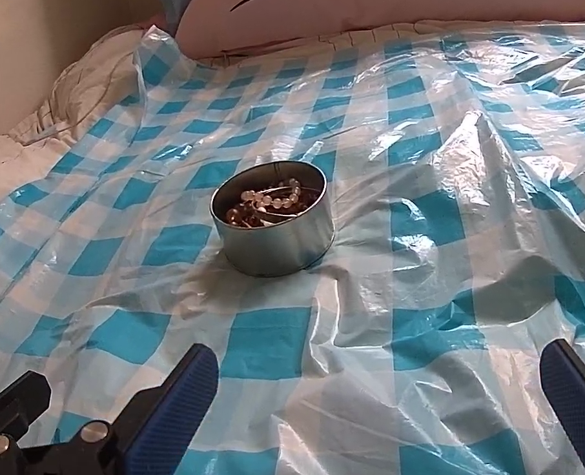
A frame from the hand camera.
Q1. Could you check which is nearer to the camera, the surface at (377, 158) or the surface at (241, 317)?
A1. The surface at (241, 317)

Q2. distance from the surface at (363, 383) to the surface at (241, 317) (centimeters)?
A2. 11.2 centimetres

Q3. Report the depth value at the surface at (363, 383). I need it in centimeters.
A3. 18.9 centimetres

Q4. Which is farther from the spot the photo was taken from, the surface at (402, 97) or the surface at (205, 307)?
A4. The surface at (402, 97)

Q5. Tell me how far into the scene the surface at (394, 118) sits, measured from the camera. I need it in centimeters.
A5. 46.4 centimetres

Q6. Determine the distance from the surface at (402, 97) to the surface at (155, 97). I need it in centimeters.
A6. 51.9 centimetres

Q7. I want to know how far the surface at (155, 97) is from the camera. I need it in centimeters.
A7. 77.0 centimetres

